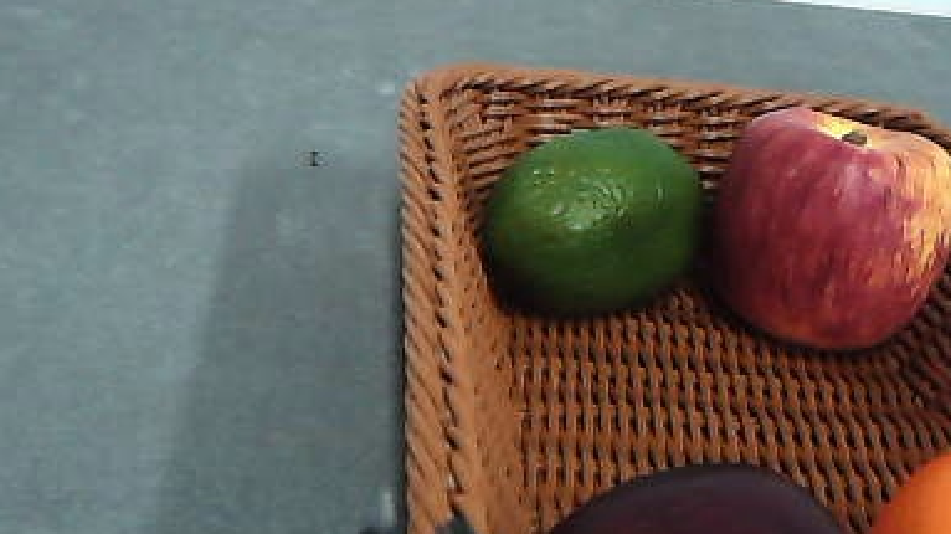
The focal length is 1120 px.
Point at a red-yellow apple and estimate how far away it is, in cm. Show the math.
Position in the image: (833, 224)
Endpoints: (804, 342), (856, 125)
Span in pixels = sqrt((856 - 804)**2 + (342 - 125)**2) = 223 px
Physical span ~ 6.8 cm
Distance = focal length * physical span / span in pixels = 1120 * 6.8 / 223 = 34.2 cm
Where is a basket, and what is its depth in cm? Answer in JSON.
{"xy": [530, 411], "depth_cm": 32.3}
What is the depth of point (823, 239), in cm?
33.0
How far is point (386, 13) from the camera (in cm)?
63.8
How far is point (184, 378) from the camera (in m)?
0.339
